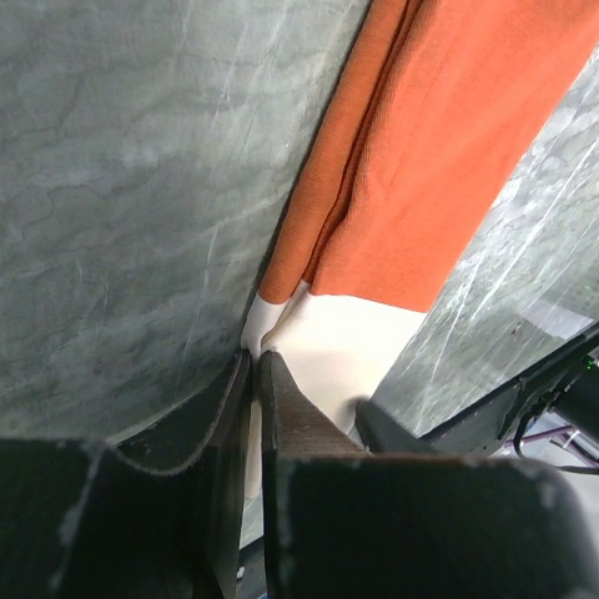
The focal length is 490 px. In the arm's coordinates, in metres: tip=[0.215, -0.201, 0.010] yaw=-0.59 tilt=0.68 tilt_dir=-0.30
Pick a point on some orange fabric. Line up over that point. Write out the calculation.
Orange fabric: at (474, 75)
Where the gripper would land: (255, 360)
Offset right in the picture ~ 0.062 m
Offset up in the picture ~ 0.074 m
Picture right, in the arm's axes = (cos(yaw), sin(yaw)) = (cos(-0.59), sin(-0.59)) = (0.831, -0.556)
Picture up, in the arm's axes = (-sin(yaw), cos(yaw)) = (0.556, 0.831)
Move = offset right * picture right + offset up * picture up = 0.062 * (0.831, -0.556) + 0.074 * (0.556, 0.831) = (0.093, 0.027) m
New position = tip + move = (0.215, -0.201) + (0.093, 0.027) = (0.308, -0.174) m
Distance to move = sqrt(0.093**2 + 0.027**2) = 0.097 m
Lined up already (within 0.02 m)? 0.097 >= 0.02, so no
